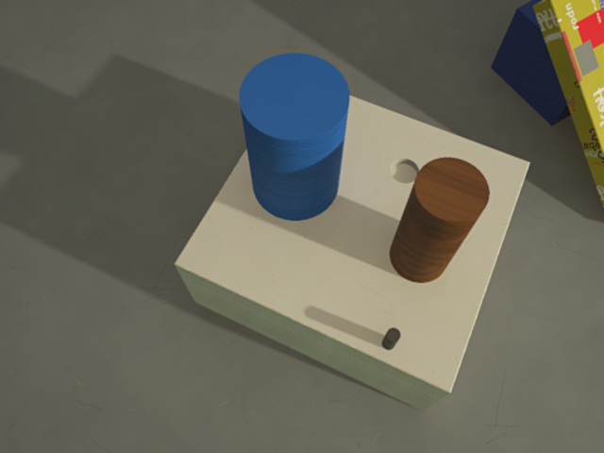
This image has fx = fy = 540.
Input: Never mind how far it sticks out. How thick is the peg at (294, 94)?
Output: ~4.6 centimetres
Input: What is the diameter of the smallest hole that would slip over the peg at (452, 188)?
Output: ~2.9 centimetres
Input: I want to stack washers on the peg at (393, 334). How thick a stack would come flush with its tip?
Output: ~1.6 centimetres
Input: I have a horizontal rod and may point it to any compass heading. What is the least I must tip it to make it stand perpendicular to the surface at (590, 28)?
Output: ~54 deg
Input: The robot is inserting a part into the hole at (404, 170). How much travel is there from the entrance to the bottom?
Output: ~0.5 centimetres
